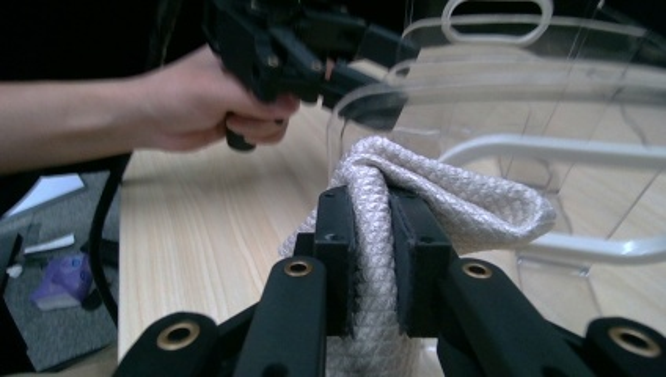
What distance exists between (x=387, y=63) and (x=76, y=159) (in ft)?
0.797

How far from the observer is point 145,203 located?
28.2 centimetres

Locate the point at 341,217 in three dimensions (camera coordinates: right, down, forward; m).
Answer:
(0.002, 0.007, 0.082)

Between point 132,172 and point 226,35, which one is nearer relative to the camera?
point 226,35

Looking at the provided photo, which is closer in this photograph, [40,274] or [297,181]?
[297,181]

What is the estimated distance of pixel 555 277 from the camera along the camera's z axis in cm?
21.7

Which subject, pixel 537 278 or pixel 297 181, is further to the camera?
pixel 297 181

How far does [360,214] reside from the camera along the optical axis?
0.090 metres

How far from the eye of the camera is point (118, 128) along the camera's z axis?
0.768ft

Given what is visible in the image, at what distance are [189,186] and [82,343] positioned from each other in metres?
0.881

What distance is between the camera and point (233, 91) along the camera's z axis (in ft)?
0.660

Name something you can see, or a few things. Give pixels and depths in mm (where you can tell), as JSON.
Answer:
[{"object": "clear bin", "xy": [552, 95]}, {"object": "folded white woven cloth", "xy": [457, 201], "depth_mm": 94}]

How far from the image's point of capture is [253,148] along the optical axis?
259 millimetres

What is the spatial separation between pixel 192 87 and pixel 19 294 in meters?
1.199

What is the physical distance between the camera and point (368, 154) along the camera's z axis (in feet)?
0.328

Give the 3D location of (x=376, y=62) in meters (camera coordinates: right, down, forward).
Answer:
(0.032, -0.091, 0.244)

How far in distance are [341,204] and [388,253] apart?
0.68 inches

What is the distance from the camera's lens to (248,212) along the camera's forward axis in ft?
0.887
